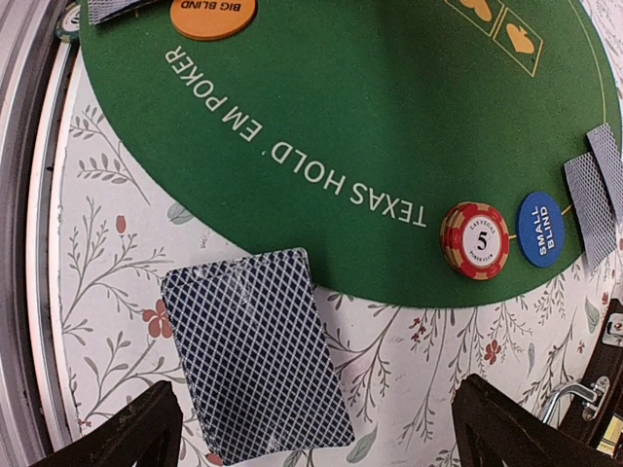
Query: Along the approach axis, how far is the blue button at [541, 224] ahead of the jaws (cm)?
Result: 9.9 cm.
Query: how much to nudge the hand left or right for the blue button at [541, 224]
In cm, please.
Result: Right: 14.5 cm.
